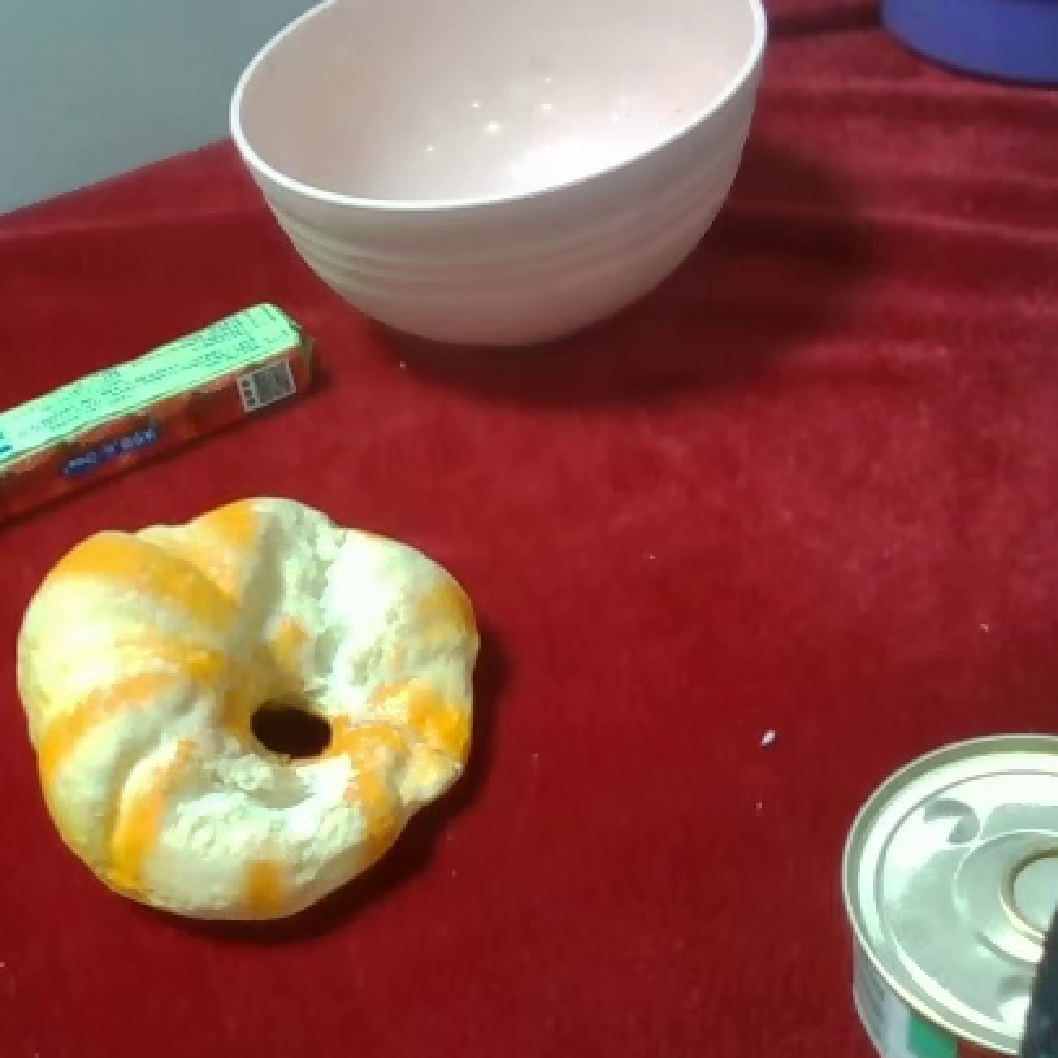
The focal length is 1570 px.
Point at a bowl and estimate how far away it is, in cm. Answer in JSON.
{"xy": [487, 159], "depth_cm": 51.1}
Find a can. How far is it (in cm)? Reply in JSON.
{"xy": [968, 848], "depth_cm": 27.9}
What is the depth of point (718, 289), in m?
0.463
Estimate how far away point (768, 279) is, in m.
0.462
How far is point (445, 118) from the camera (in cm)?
50.9
